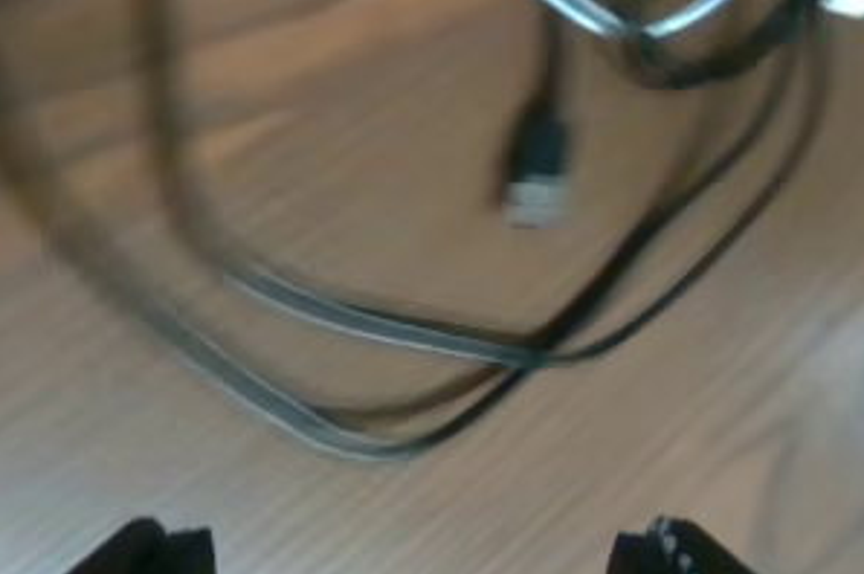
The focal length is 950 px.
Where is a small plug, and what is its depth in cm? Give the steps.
Pixel: (540, 137)
Endpoints: (534, 102), (534, 227)
Size in the image = 227 - 102 = 125 px
Real size: about 3.7 cm
Depth = focal length * real size / size in the image = 950 * 3.7 / 125 = 28.1 cm
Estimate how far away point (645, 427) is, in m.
0.29
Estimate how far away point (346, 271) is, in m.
0.24
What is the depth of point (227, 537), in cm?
22.0
